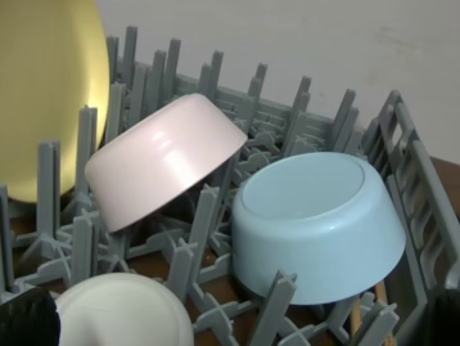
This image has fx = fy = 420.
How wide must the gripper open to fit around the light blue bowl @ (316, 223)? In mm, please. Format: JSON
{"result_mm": 107}

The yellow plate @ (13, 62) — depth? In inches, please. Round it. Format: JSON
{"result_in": 12}

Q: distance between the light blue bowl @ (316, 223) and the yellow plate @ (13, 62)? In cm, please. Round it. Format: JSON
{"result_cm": 24}

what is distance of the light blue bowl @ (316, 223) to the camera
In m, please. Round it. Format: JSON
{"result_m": 0.24}

